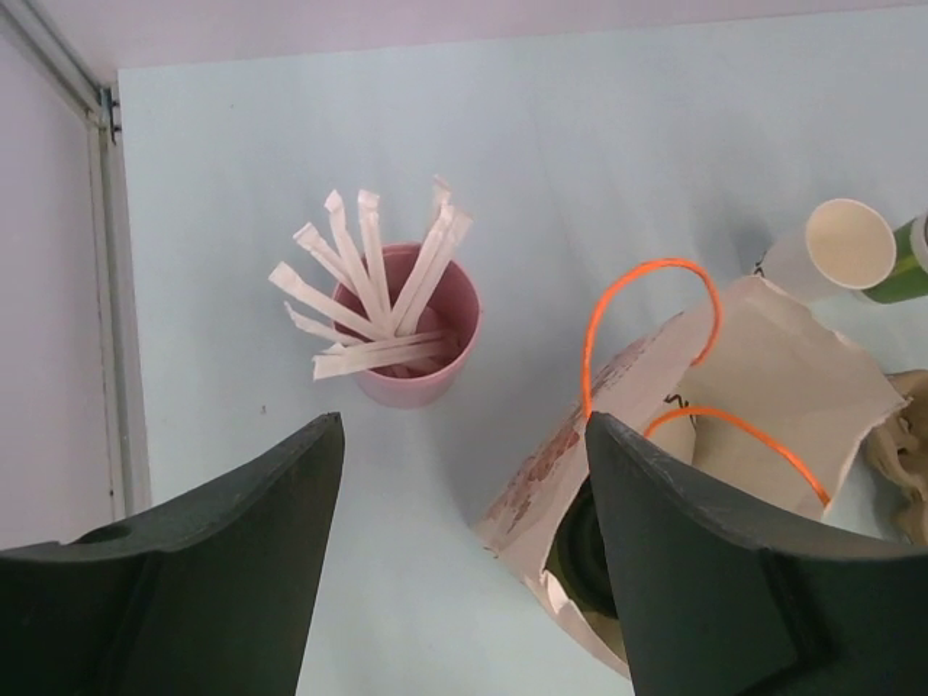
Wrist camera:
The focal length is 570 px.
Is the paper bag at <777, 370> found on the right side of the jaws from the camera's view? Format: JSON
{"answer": true}

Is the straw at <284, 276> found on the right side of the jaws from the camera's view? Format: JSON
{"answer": false}

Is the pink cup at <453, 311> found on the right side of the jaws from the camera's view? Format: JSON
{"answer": false}

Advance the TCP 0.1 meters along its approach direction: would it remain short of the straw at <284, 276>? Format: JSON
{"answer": true}

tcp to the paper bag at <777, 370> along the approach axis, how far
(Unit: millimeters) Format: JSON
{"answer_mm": 142}

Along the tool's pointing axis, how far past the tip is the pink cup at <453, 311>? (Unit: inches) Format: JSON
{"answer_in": 10}

